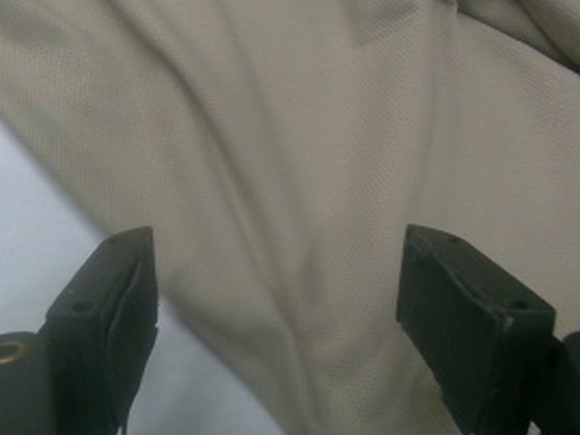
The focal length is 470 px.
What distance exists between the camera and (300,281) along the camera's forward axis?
0.110 meters

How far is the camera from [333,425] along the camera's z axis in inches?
3.70

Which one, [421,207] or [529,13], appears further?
[529,13]

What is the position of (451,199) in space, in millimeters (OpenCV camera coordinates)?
(45, -5, 138)

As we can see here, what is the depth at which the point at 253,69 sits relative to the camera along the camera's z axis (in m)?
0.151

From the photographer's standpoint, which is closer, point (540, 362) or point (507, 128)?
point (540, 362)

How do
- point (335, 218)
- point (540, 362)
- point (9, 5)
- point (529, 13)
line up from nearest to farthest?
point (540, 362) → point (335, 218) → point (9, 5) → point (529, 13)

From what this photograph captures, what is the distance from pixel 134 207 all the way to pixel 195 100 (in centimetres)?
4.2

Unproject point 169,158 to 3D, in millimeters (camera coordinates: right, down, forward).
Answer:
(-33, -16, 126)

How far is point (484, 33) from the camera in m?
0.187

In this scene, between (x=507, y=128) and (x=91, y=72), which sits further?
(x=507, y=128)

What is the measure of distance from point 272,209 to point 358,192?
0.025 metres

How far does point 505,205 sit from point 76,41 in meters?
0.139

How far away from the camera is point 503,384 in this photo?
71mm

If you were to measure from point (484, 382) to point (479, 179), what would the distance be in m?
0.086

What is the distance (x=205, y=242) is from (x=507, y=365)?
6.7 cm

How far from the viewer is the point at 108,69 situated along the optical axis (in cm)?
14.0

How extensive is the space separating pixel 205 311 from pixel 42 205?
0.065 metres

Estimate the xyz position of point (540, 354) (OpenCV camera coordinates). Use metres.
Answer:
(0.036, 0.020, 0.072)

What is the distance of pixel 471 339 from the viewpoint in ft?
0.247

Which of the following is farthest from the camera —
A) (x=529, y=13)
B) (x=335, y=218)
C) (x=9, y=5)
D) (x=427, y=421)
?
(x=529, y=13)

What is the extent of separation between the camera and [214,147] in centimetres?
13.2

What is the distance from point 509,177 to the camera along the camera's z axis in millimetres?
148
